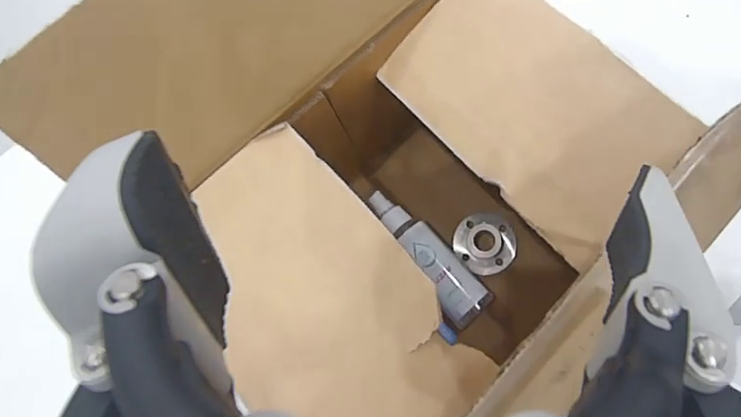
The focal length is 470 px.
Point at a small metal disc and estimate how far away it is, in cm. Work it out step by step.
Location: (487, 242)
Edges: (465, 219), (507, 267)
Size in the image = √((507 − 465)² + (267 − 219)²) = 64 px
Actual size ≈ 5.4 cm
Distance from the camera = focal length × actual size / size in the image = 470 × 5.4 / 64 = 39.7 cm
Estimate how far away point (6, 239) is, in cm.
46.6
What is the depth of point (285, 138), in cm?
30.0
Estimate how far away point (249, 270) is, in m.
0.273
